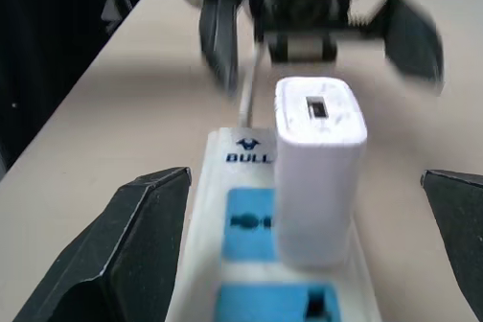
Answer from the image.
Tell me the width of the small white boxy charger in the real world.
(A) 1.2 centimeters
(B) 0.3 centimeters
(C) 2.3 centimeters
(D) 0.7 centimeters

(C)

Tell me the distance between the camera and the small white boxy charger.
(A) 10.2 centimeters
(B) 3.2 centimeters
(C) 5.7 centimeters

(A)

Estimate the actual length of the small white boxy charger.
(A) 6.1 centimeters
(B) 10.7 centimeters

(A)

